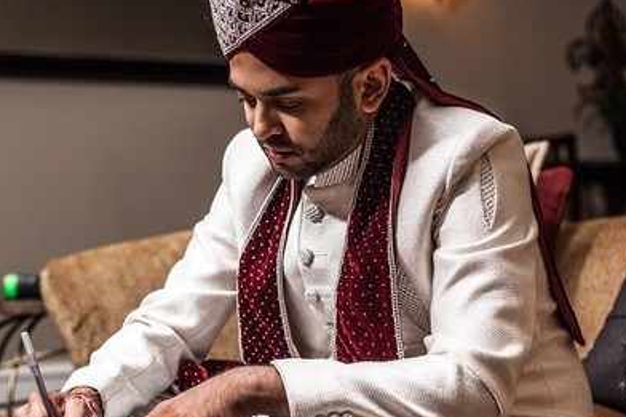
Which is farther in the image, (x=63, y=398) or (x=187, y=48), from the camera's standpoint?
(x=187, y=48)

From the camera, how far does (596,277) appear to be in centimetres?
277

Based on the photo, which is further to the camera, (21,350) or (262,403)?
(21,350)

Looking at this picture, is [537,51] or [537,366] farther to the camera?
[537,51]

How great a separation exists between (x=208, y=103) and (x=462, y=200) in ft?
11.6

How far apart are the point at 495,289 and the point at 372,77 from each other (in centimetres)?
36

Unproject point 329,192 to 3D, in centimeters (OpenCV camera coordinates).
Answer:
(2, -2, 188)

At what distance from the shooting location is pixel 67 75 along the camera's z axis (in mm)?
4890

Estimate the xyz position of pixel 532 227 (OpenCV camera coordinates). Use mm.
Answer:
(290, 25, 1742)

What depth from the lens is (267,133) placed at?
176 centimetres

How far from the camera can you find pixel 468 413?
158 cm

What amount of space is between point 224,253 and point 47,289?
90 centimetres

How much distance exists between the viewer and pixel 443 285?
5.49 ft

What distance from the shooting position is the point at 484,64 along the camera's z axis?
5785mm

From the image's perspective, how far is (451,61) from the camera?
5705 millimetres

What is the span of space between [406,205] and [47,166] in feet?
10.9

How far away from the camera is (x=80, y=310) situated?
2809 mm

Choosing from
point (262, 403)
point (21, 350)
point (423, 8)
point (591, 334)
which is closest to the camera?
point (262, 403)

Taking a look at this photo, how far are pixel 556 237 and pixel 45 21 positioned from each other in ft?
8.39

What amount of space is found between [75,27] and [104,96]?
29 cm

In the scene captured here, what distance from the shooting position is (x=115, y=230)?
5.02 metres

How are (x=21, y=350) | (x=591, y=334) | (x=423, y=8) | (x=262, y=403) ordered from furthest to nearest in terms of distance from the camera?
(x=423, y=8)
(x=21, y=350)
(x=591, y=334)
(x=262, y=403)

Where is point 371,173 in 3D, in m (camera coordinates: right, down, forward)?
(0.08, -0.05, 1.84)
